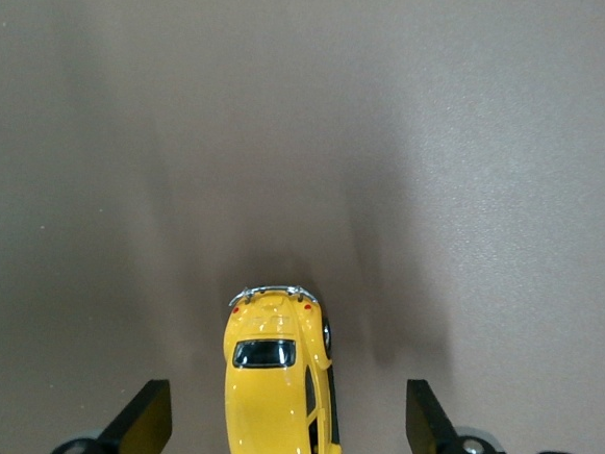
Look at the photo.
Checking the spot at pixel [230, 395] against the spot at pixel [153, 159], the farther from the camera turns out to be the spot at pixel [153, 159].
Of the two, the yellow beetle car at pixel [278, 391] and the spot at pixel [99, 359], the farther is the spot at pixel [99, 359].
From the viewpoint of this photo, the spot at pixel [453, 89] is 17 centimetres away.
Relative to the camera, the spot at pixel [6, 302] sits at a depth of 22 centimetres.
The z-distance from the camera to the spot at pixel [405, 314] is 18 centimetres.
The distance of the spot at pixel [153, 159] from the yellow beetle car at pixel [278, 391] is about 12 centimetres.
